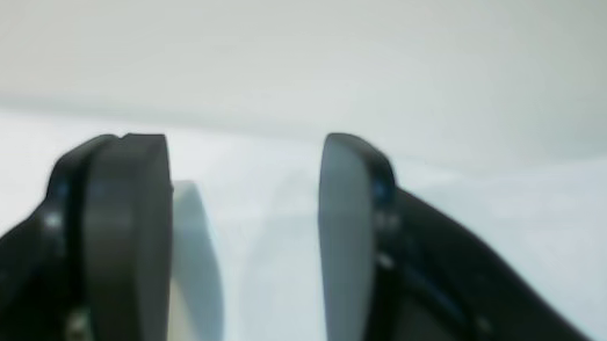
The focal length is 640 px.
The z-distance from the camera to pixel (592,135) is 14.0 cm.
Looking through the camera, pixel (595,267) is about 12.8 cm away.
From the viewpoint of this photo, pixel (306,249) is 13.9 cm away.
Comparing pixel (91,296) and pixel (156,46), the smaller distance from the camera belongs to pixel (91,296).
Pixel (156,46) and pixel (91,296) are 8.8 cm apart.
